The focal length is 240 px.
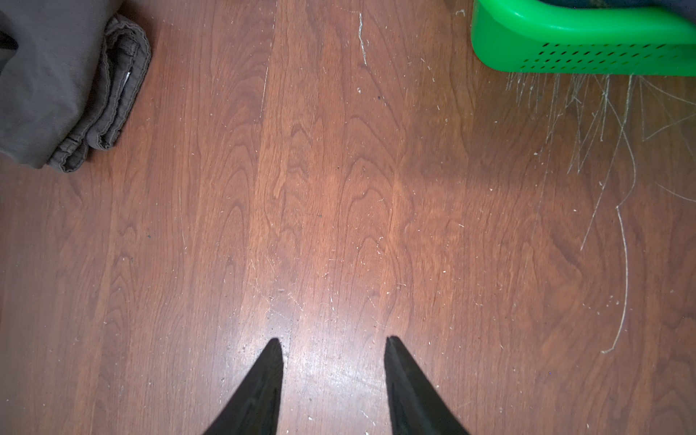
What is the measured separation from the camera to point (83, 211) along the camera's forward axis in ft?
0.965

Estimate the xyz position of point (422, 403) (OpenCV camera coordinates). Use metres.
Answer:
(0.022, 0.046, 0.064)

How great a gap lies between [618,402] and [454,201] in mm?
201

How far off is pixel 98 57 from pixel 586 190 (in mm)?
488

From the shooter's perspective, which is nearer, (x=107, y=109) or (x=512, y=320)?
(x=512, y=320)

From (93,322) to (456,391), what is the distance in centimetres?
40.1

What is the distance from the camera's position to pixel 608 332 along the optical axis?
20.3cm

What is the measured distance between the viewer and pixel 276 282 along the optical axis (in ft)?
0.825

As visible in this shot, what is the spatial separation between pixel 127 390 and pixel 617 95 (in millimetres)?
559

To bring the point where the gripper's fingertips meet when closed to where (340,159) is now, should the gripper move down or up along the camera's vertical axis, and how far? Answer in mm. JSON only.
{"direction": "up", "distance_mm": 103}

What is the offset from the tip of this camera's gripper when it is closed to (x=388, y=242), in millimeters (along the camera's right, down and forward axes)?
(46, -26, 140)

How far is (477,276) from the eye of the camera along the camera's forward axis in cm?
22.1

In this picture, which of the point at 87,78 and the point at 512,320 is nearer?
the point at 512,320

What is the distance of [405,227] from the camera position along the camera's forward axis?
23.3 cm

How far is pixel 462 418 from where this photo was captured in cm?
21.8

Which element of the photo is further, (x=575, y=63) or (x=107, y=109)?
(x=107, y=109)

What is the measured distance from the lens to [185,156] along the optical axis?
275mm

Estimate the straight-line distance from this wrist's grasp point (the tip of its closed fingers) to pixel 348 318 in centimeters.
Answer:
15.0

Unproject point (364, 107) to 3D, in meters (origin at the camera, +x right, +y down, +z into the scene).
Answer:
(0.025, -0.101, 0.245)

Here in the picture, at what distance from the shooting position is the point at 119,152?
0.951 feet

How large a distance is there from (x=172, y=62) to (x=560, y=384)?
1.618ft

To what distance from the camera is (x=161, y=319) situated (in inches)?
10.67

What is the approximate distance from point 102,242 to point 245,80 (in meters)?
0.245

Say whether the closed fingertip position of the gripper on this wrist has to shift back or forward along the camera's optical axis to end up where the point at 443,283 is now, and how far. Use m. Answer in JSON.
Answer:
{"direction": "forward", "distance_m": 0.130}

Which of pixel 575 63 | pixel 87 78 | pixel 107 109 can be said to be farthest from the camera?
pixel 107 109

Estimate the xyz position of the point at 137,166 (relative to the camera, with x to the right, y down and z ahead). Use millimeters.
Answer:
(-236, -53, 285)

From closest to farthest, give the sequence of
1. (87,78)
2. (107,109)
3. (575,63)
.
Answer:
(575,63), (87,78), (107,109)
